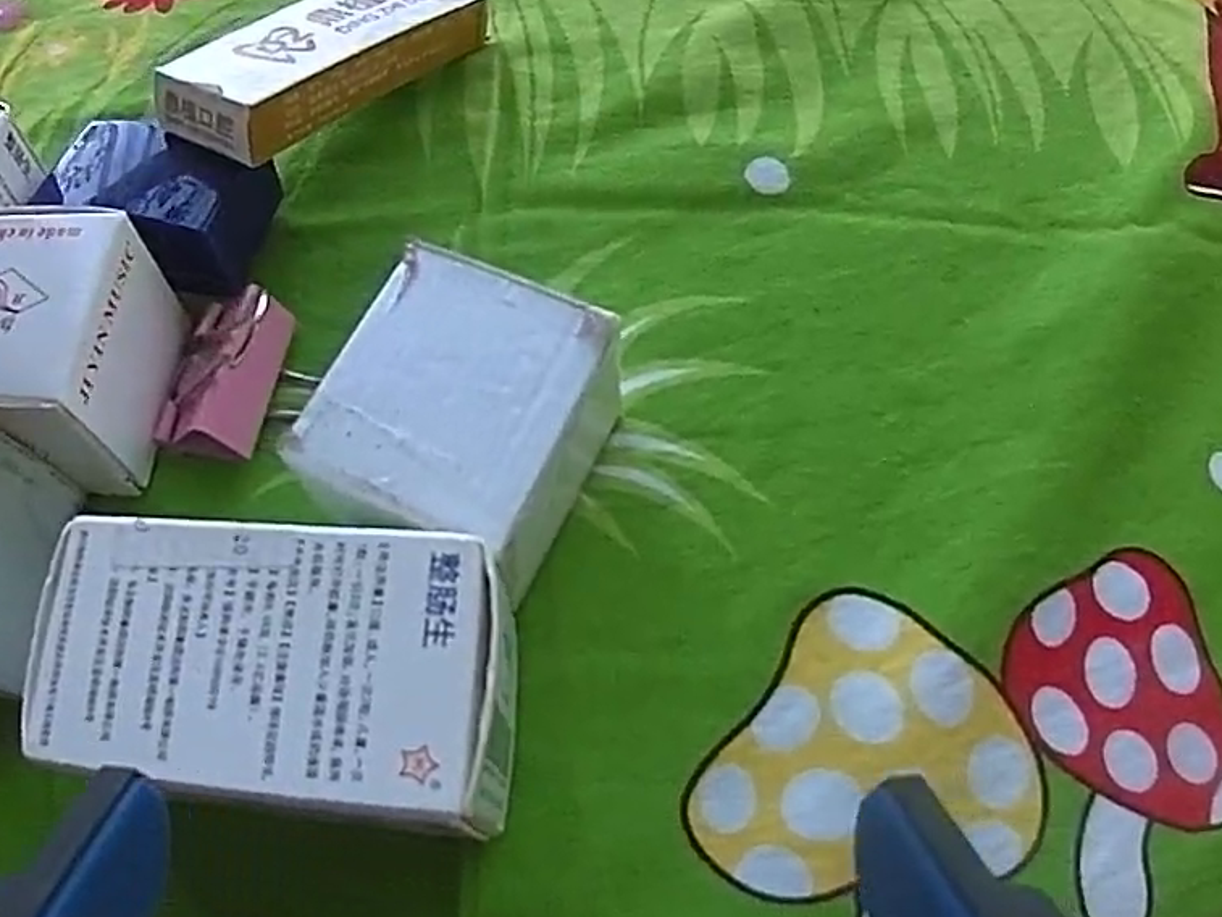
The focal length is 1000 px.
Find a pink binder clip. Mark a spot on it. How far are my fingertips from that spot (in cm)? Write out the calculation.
Where the fingertips would meet: pixel (523, 779), depth ≈ 12.9 cm
Pink binder clip: pixel (225, 381), depth ≈ 18.7 cm
Ahead = object depth − fingertip depth = 18.7 − 12.9 = 5.8 cm
Right of the fingertips ≈ -5.8 cm
Down from the fingertips ≈ -6.1 cm
Total distance = √(ahead² + right² + down²) = √(5.8² + (-5.8)² + (-6.1)²) = 10.2 cm
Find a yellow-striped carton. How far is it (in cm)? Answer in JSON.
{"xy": [322, 58], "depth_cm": 18.9}
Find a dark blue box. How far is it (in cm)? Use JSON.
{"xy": [176, 204], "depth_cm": 18.8}
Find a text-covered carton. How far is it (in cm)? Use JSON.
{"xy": [265, 672], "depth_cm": 13.4}
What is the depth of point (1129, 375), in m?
0.184
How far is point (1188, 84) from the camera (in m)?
0.215
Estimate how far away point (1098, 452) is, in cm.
17.8
